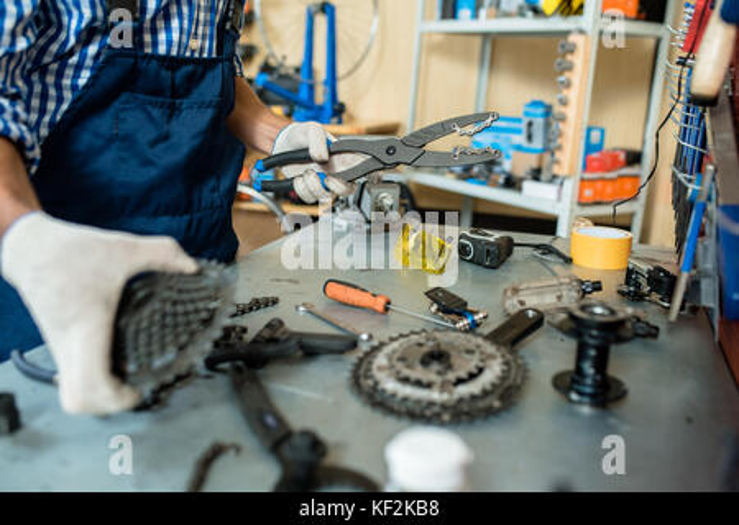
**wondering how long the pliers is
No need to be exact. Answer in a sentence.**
Measured along its longest side, the pliers are about 28 centimetres.

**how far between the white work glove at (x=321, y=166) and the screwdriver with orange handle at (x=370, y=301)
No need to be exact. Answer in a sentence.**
distance from the white work glove at (x=321, y=166) to the screwdriver with orange handle at (x=370, y=301) is roughly 27 centimetres

